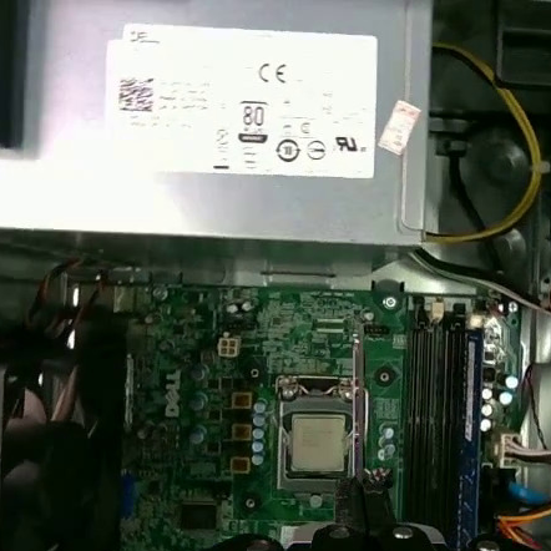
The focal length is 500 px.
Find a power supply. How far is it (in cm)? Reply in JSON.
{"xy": [222, 112], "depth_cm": 14.3}
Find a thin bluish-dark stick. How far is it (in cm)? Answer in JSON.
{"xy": [470, 404], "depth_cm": 27.0}
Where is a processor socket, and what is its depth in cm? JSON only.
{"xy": [317, 441], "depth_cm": 28.0}
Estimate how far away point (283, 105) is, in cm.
14.4
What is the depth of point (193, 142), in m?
0.142
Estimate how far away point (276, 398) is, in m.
0.281
